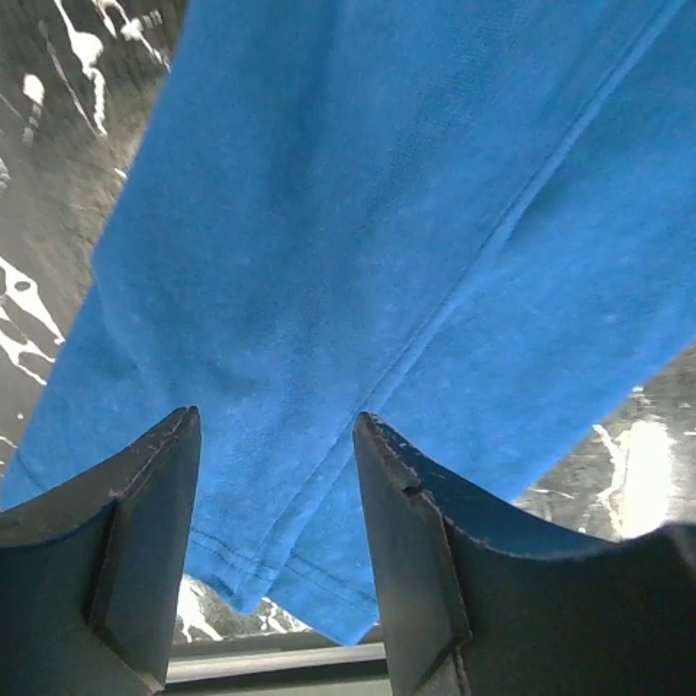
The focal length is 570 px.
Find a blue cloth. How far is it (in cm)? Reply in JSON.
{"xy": [451, 218], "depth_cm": 17.3}
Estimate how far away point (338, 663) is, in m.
0.297
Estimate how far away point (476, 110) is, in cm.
15.9
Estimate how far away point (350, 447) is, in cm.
21.8
